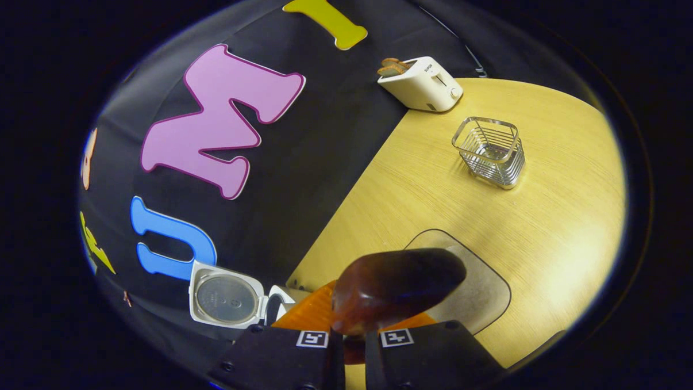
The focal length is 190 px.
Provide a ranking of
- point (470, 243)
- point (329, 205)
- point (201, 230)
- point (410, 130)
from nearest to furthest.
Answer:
1. point (470, 243)
2. point (201, 230)
3. point (410, 130)
4. point (329, 205)

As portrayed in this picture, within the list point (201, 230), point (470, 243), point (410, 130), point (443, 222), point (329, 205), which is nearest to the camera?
point (470, 243)

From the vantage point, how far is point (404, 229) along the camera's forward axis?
396mm

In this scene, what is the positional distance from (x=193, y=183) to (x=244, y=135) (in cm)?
17.3

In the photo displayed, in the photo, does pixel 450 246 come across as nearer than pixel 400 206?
Yes

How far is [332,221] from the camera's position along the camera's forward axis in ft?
2.057

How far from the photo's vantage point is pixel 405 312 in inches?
2.06

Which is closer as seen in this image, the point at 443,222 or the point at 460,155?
the point at 460,155

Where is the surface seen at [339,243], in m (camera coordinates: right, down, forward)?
(-0.022, 0.170, 0.555)

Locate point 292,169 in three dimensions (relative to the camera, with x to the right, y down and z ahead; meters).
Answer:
(-0.139, -0.074, 0.460)

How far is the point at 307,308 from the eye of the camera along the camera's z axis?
85 millimetres

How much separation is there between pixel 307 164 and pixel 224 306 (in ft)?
1.743

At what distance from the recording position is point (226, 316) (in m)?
0.348

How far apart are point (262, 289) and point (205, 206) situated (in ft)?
1.015

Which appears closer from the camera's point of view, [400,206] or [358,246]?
[400,206]

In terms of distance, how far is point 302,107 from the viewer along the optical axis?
0.393 metres

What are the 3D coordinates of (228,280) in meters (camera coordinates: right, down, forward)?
(-0.324, 0.260, 0.380)

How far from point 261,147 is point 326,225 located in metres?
0.378

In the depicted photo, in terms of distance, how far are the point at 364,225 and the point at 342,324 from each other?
1.459 feet

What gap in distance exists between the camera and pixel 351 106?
1.514 ft

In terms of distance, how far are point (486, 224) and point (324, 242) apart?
499 millimetres

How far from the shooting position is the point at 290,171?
18.08 inches

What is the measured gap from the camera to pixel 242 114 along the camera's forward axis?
1.038 feet
